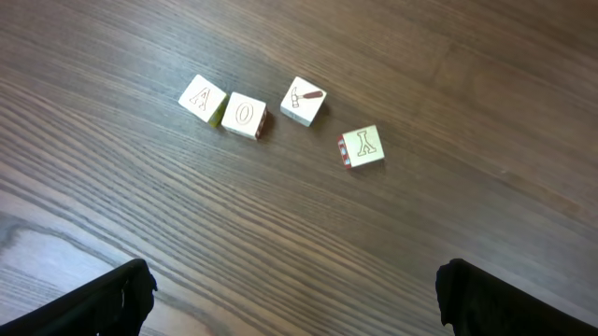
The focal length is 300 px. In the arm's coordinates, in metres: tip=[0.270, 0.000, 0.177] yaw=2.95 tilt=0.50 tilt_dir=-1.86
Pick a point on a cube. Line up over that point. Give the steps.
Cube: at (203, 99)
Going straight down, the gripper lands at: (287, 212)
Error right in the image ≈ -0.072 m
Error up in the image ≈ 0.098 m
Image right, in the arm's axes = (cos(yaw), sin(yaw)) = (cos(2.95), sin(2.95)) = (-0.982, 0.190)
Image up, in the arm's axes = (-sin(yaw), cos(yaw)) = (-0.190, -0.982)
Move = error right × image right + error up × image up = -0.072 × (-0.982, 0.190) + 0.098 × (-0.190, -0.982) = (0.052, -0.110) m
Goal = tip + move = (0.270, 0.000) + (0.052, -0.110) = (0.322, -0.110) m
Length of the move = √(0.052² + (-0.110)²) = 0.122 m
Lined up before moving (within 0.02 m)? 0.122 ≥ 0.02, so no
